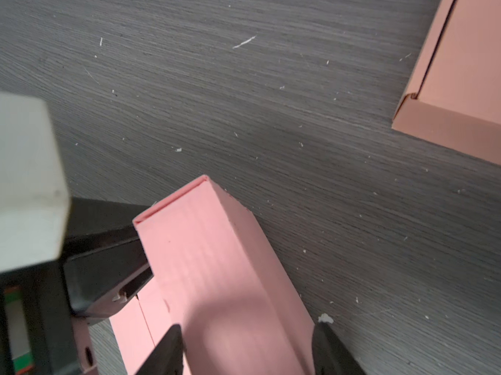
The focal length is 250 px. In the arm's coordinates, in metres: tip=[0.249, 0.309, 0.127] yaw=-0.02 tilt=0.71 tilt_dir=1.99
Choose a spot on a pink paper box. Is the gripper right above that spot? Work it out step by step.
Pink paper box: pixel (227, 292)
Where the gripper would land: (247, 335)
Gap right in the picture ≈ -0.007 m
Gap up in the picture ≈ 0.015 m
Picture right, in the arm's axes = (cos(yaw), sin(yaw)) = (cos(-0.02), sin(-0.02)) = (1.000, -0.020)
Picture up, in the arm's axes = (-sin(yaw), cos(yaw)) = (0.020, 1.000)
Move = gap right × picture right + gap up × picture up = -0.007 × (1.000, -0.020) + 0.015 × (0.020, 1.000) = (-0.007, 0.015) m
Target = tip + move = (0.249, 0.309) + (-0.007, 0.015) = (0.242, 0.324) m
Distance to move = √((-0.007)² + 0.015²) = 0.017 m
Lined up (within 0.02 m)? 0.017 < 0.02, so yes
